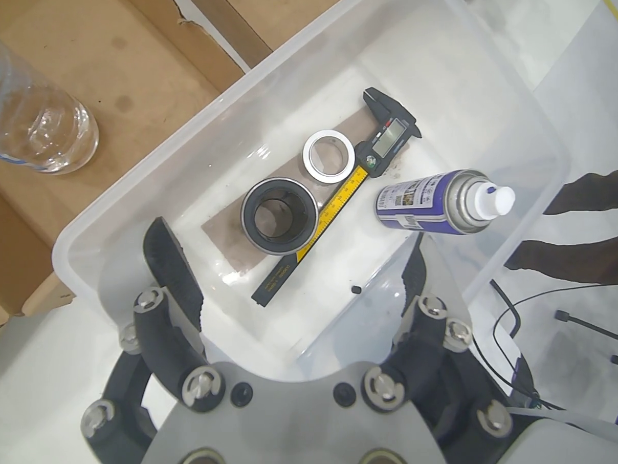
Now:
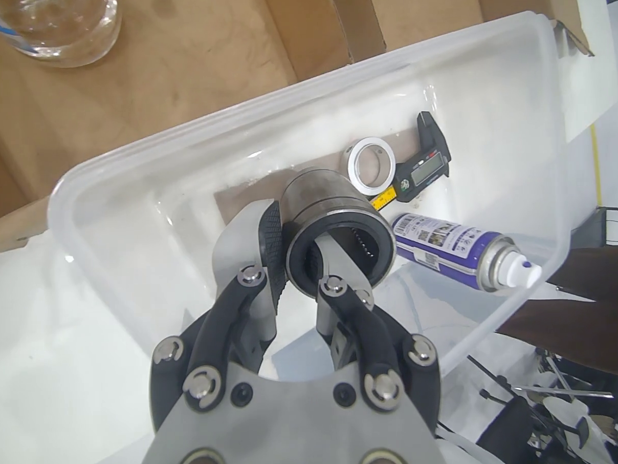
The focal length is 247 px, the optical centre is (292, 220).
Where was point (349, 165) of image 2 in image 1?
[305, 162]
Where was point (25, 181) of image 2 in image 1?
hidden
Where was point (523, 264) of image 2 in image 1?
[487, 190]
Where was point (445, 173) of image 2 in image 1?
[415, 135]
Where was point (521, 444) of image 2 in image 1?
out of view
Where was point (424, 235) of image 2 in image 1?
[398, 200]
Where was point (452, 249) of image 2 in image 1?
[420, 203]
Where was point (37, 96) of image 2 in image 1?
[61, 197]
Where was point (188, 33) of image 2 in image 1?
[146, 114]
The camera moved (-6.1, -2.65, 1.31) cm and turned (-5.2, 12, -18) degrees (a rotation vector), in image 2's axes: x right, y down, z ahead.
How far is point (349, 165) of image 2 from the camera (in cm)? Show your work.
In image 1: (305, 162)
Lens distortion: small
With the camera's turn undone = (305, 162) rotated by (5.2, -12, 18) degrees = (275, 137)
Parallax in x = 275 - 349 = -74 px
Pixels from centre = 275 - 292 = -17 px
Depth = (focal length * move right - pixels from centre * move ahead) / parallax = (247 * (-6.1) - (-17) * 1.31) / (-74) = (-1506.7 - (-22.27)) / (-74) = -1484.43 / (-74) = 20.1 cm
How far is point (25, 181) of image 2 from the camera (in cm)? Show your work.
In image 1: hidden, so can't triangulate
Estimated depth ~ 14.3 cm
